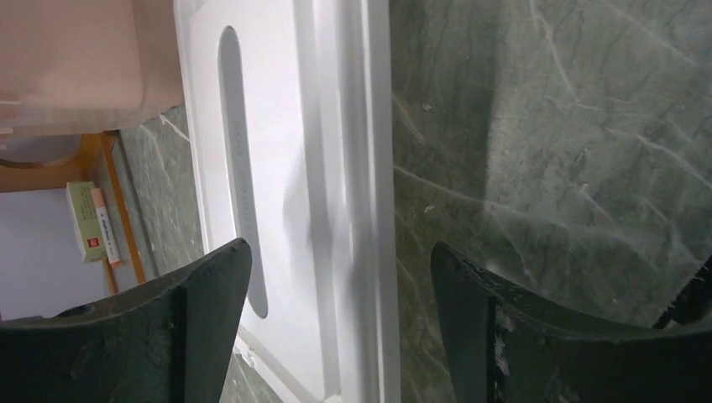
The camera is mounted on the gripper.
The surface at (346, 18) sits 12 cm from the camera.
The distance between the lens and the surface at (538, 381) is 6 cm.
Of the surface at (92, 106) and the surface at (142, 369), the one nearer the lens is the surface at (142, 369).
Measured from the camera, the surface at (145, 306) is 8 cm away.
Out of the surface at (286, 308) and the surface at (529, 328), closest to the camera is the surface at (529, 328).
